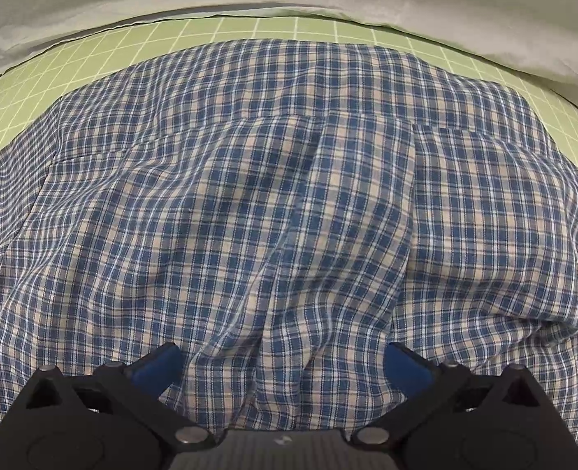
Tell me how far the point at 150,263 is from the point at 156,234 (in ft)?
0.06

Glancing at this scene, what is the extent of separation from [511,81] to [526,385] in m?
0.37

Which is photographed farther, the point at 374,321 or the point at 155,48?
the point at 155,48

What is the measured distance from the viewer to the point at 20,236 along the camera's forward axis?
0.597 feet

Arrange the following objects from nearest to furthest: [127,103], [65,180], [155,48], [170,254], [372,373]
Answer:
[372,373]
[170,254]
[65,180]
[127,103]
[155,48]

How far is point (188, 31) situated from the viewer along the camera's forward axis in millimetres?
273

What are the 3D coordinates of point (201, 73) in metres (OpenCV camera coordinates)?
(-0.075, -0.144, 0.236)

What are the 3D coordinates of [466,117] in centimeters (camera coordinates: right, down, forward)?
(14.5, -10.1, 20.9)

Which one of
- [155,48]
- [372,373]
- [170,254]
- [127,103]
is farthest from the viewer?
[155,48]

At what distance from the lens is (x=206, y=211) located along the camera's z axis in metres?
0.18

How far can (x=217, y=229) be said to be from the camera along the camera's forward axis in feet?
0.59

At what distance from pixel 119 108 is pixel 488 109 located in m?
0.32

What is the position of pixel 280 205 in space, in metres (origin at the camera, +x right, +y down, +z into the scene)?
(-0.005, -0.018, 0.186)

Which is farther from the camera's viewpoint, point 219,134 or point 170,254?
point 219,134

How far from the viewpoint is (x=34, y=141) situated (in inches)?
8.66

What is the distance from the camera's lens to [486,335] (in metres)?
0.17

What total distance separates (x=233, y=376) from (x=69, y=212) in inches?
6.73

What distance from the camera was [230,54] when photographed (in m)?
0.24

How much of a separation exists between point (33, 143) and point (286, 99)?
0.25 m

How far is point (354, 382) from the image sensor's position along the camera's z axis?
0.15m

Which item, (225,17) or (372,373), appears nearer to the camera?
(372,373)

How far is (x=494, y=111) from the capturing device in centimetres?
20.8

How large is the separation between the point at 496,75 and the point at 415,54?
0.372 ft
